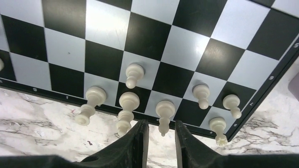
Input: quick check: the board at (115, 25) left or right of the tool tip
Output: Left.
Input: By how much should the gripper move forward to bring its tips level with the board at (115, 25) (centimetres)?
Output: 5.1 centimetres along the approach axis.
